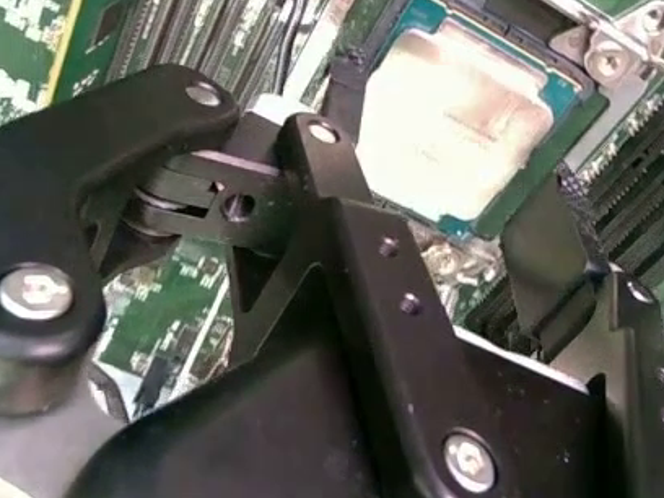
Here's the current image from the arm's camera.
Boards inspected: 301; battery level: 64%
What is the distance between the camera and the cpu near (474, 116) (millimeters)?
147
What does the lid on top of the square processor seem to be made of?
Shiny metal.
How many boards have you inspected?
I have inspected 301 boards.
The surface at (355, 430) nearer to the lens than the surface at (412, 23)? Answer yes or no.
Yes
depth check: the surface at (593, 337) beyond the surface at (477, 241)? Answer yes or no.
No
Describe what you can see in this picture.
A black mechanical gripper reaches over a green circuit board with a square processor in its socket and rows of dark slots on either side.
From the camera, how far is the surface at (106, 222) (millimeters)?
85
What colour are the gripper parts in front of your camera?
The gripper parts are black.
